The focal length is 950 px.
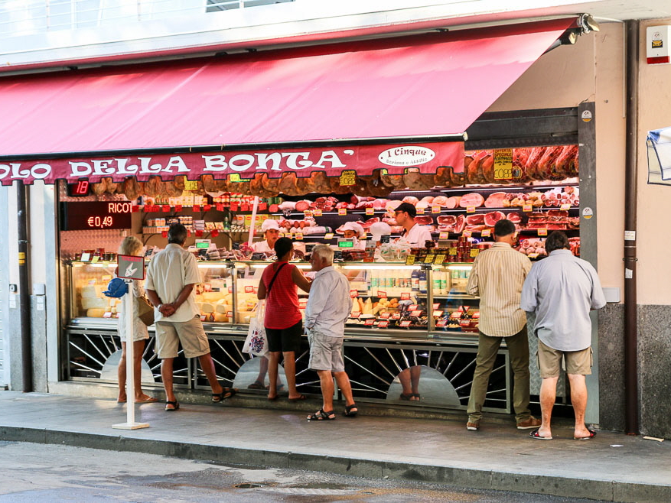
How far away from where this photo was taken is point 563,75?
9.07m

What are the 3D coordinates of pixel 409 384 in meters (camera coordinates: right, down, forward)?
(0.77, 1.39, 9.93)

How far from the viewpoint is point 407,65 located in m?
9.08

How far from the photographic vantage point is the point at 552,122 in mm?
9137

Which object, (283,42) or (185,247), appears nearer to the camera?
(283,42)

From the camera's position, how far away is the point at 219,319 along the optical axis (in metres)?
11.3

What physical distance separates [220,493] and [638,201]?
452 cm

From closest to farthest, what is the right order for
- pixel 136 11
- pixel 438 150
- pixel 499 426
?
pixel 438 150, pixel 499 426, pixel 136 11

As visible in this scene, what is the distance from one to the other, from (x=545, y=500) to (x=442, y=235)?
5.16 meters

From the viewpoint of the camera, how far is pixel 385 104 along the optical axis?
338 inches

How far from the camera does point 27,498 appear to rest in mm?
6902

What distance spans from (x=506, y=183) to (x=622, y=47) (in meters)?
3.47

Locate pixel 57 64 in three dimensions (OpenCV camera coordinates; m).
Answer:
(-3.27, -2.20, 11.18)

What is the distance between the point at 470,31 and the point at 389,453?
4.12 meters

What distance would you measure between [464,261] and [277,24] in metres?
3.11

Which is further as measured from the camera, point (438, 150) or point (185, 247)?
point (185, 247)

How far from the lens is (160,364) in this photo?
37.6 ft

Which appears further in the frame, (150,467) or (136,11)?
(136,11)

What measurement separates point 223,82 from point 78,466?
13.6 ft

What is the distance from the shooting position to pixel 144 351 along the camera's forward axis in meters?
11.5

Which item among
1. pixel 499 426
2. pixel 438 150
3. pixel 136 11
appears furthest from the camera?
pixel 136 11

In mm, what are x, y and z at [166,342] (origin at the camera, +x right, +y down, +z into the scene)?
(-1889, 1021, 10622)

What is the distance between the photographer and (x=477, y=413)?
904 centimetres
